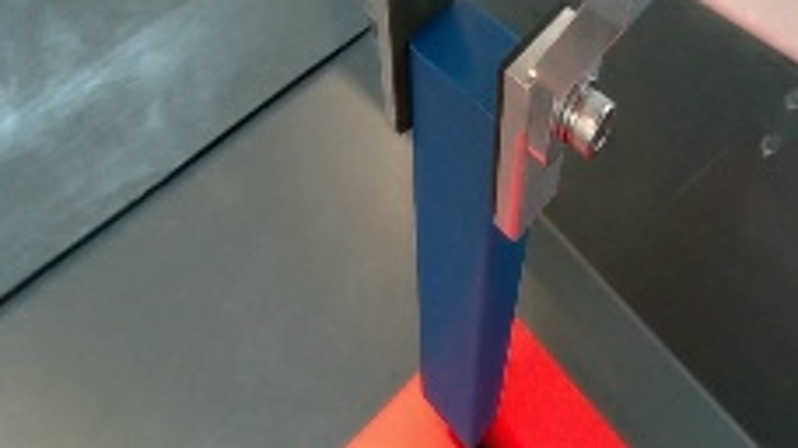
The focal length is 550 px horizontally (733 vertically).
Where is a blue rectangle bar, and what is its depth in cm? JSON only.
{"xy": [467, 274], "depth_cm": 16.6}
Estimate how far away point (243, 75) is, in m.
0.447
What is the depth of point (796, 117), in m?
0.246
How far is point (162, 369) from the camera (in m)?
0.357
